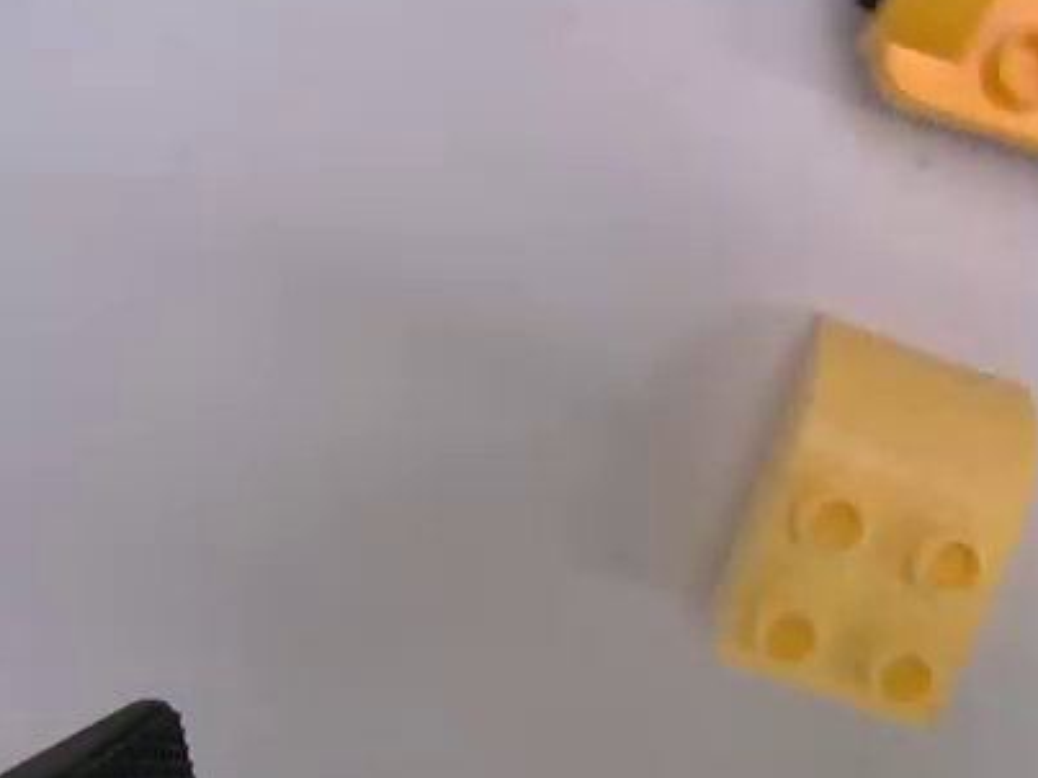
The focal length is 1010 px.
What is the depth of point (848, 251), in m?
0.153
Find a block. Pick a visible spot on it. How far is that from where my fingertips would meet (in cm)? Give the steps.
Where the fingertips would meet: pixel (676, 753), depth ≈ 9.5 cm
Block: pixel (874, 526), depth ≈ 13.7 cm
Ahead = object depth − fingertip depth = 13.7 − 9.5 = 4.2 cm
Right of the fingertips ≈ 2.7 cm
Down from the fingertips ≈ -1.6 cm
Straight-line distance = √(ahead² + right² + down²) = √(4.2² + 2.7² + (-1.6)²) = 5.2 cm
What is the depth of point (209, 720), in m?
0.166
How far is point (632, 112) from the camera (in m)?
0.151
